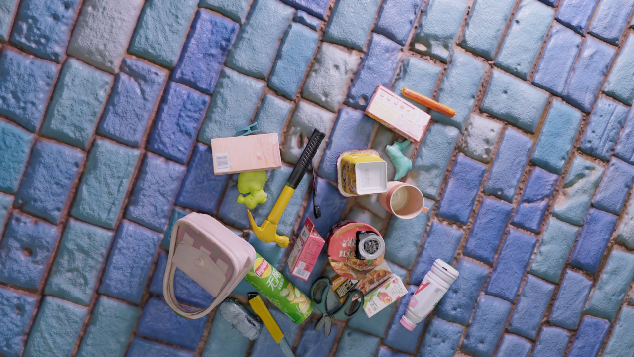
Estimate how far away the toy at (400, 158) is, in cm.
114.6
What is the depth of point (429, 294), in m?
1.149
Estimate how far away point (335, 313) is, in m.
1.137
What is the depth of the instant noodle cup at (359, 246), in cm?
110.9
